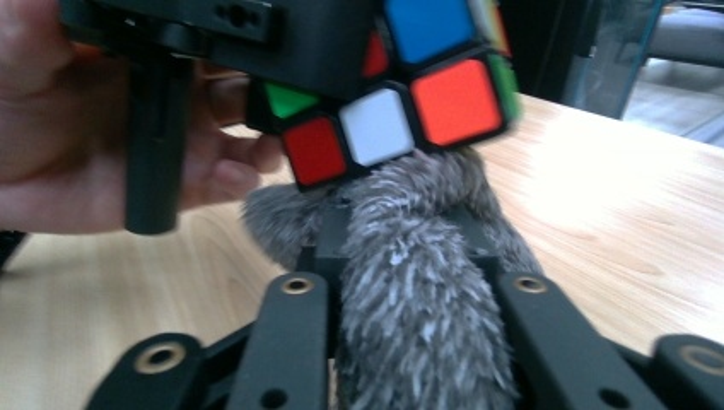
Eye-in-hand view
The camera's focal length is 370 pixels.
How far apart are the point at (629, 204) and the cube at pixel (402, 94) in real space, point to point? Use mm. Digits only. 302
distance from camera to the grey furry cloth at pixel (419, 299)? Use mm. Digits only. 65
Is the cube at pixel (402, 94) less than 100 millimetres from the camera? Yes.
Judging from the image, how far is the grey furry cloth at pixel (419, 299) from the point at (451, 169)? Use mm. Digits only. 32
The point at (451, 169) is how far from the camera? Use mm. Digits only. 83
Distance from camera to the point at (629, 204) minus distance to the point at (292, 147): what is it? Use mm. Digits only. 203
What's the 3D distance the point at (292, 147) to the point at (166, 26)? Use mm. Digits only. 40
